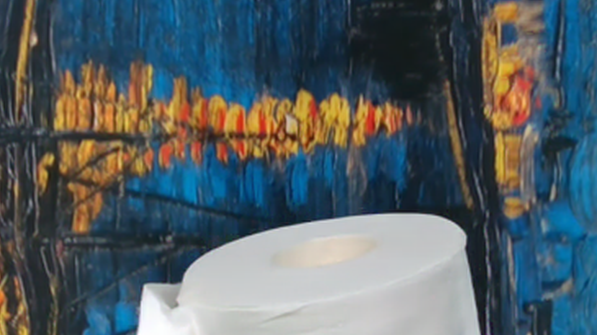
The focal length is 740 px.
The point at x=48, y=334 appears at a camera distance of 37.9cm.
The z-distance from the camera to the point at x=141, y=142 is 36.5cm.
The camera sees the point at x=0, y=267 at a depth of 37.6cm.
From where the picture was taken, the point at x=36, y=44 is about 36.4cm away.
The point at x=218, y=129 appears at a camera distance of 36.1cm.
